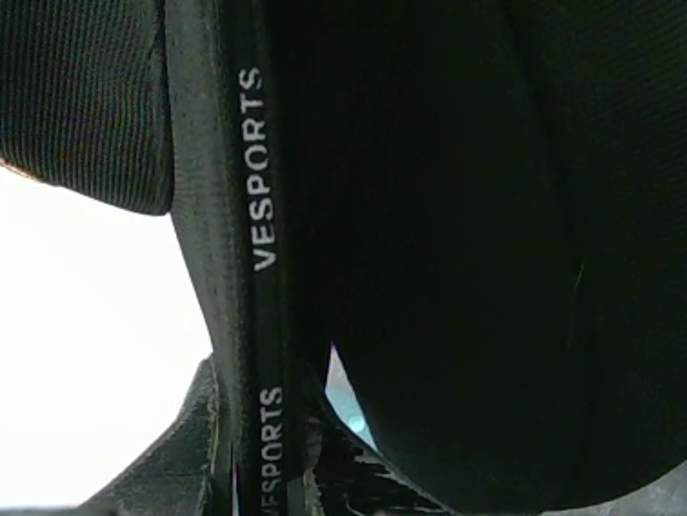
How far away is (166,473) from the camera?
0.274 ft

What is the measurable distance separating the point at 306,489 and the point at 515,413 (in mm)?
118

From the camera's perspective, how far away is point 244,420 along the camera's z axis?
0.10 metres

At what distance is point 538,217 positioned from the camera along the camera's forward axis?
0.17 meters

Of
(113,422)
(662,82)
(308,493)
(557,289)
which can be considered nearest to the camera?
(308,493)

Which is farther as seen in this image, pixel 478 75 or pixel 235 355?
pixel 478 75

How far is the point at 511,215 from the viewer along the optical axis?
0.565 ft

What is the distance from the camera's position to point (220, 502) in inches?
3.12

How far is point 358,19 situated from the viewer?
6.23 inches

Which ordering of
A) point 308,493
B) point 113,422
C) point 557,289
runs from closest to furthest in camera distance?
point 308,493, point 557,289, point 113,422

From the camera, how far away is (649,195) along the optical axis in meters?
0.16

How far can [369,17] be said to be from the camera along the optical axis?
0.16 meters

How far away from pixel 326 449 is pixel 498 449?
0.363 feet

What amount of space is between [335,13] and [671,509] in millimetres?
153

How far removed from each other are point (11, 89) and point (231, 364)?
0.275 ft

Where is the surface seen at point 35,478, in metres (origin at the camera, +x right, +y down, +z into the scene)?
(-0.355, 0.254, 0.779)

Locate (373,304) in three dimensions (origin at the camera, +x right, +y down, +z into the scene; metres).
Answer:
(0.008, 0.013, 0.192)

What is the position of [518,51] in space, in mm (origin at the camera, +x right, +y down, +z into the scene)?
(38, -45, 159)

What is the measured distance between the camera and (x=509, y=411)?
0.623 ft

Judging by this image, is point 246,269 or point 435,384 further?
point 435,384

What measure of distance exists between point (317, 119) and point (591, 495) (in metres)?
0.12

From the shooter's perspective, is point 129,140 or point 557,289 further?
point 557,289

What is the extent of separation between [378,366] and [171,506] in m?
0.13
